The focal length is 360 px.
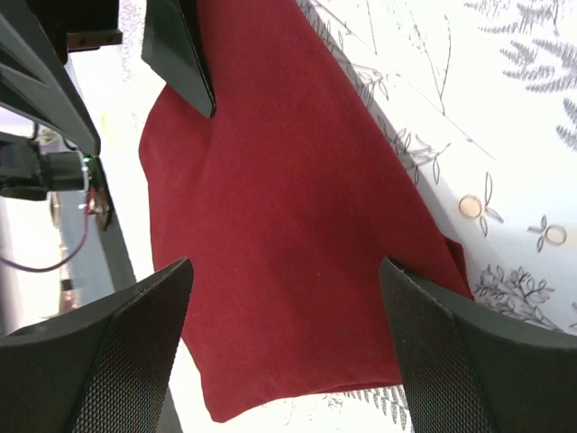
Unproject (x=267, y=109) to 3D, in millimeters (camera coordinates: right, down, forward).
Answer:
(-12, -62, 197)

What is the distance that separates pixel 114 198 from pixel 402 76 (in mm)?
459

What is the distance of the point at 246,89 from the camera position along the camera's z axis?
20.7 centimetres

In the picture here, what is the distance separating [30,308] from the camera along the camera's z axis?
6.469 feet

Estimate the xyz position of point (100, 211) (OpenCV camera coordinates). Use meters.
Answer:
(-0.292, -0.014, 0.546)

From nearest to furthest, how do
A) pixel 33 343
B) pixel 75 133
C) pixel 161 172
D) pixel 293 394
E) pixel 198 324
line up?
pixel 33 343 → pixel 75 133 → pixel 293 394 → pixel 198 324 → pixel 161 172

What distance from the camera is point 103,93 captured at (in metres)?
0.48

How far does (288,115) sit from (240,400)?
195 millimetres

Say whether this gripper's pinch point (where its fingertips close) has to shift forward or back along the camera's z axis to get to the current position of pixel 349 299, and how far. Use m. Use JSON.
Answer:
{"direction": "forward", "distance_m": 0.021}

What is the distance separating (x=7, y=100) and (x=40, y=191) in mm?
382

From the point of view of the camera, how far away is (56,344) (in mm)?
65

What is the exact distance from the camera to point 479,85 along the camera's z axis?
0.12m

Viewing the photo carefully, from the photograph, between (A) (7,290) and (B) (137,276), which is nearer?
(B) (137,276)

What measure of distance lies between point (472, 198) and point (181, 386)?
361mm

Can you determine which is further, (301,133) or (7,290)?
(7,290)

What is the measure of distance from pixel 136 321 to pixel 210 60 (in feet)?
0.61

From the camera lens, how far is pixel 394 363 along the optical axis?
6.03 inches

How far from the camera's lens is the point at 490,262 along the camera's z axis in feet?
0.42

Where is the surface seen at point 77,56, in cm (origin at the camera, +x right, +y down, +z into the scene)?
(-35.1, -27.2, 58.0)

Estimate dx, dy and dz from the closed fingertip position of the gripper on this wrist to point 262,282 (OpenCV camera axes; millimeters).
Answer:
(-15, 19, 68)

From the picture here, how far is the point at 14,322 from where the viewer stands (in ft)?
6.35

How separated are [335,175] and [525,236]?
0.261ft

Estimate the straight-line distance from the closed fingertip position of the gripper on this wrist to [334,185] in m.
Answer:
0.05

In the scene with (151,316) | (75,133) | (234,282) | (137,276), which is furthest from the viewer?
(137,276)

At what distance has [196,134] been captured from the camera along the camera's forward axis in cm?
26.0

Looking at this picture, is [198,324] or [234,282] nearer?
[234,282]

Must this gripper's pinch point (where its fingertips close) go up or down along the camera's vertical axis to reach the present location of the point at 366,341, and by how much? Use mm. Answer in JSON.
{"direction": "down", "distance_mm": 37}
